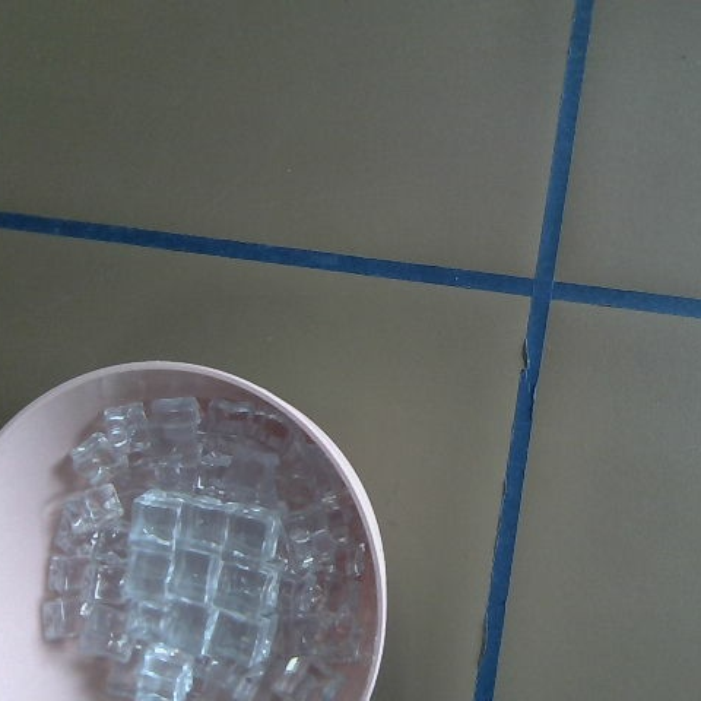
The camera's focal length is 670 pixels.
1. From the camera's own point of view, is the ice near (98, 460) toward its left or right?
left
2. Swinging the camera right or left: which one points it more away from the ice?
right
